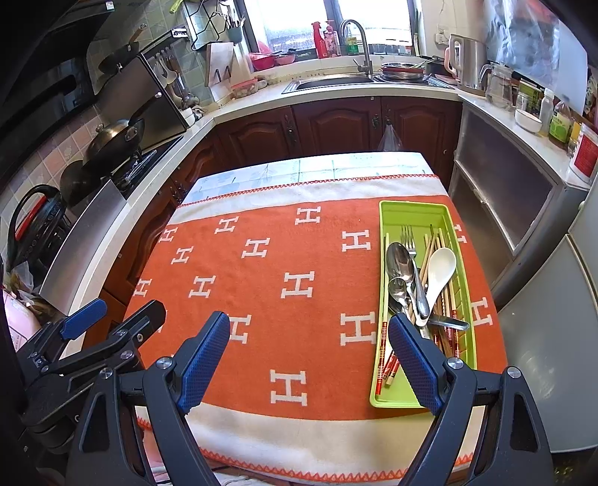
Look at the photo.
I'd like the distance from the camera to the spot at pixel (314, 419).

8.8 in.

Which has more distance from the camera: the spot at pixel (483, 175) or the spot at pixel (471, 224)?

The spot at pixel (471, 224).

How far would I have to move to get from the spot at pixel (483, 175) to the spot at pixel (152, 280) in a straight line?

43.3 in.

